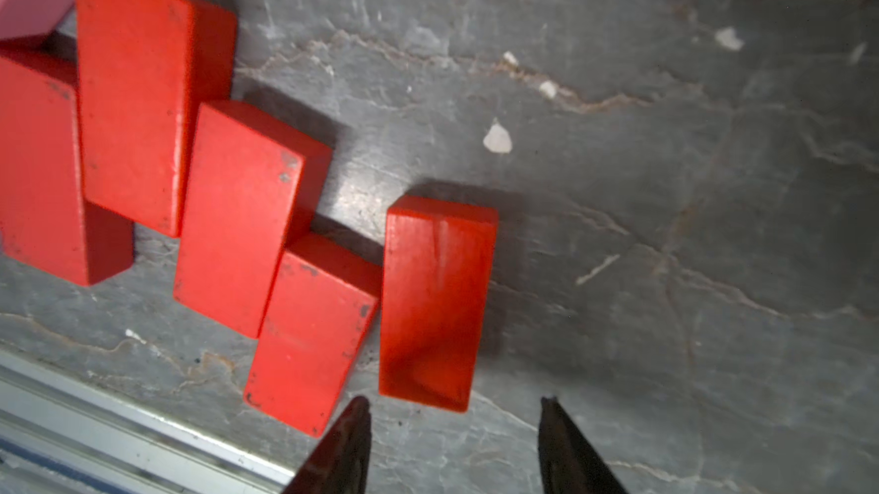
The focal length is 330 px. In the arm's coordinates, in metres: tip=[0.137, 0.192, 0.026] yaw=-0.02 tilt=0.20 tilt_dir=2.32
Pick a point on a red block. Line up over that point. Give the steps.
Red block: at (438, 301)
Going straight down, the gripper lands at: (462, 402)
Offset right in the image: about -0.008 m
Offset up in the image: about 0.031 m
Image right, in the arm's axes = (cos(yaw), sin(yaw)) = (cos(-0.02), sin(-0.02)) = (1.000, -0.020)
Image up, in the arm's axes = (-sin(yaw), cos(yaw)) = (0.020, 1.000)
Move = offset right * image right + offset up * image up = -0.008 * (1.000, -0.020) + 0.031 * (0.020, 1.000) = (-0.007, 0.031) m
New position = tip + move = (0.137, 0.192) + (-0.007, 0.031) = (0.130, 0.223) m
Length of the move = sqrt((-0.007)^2 + 0.031^2) = 0.032 m
Lined up before the move (within 0.02 m)? 0.032 >= 0.02, so no
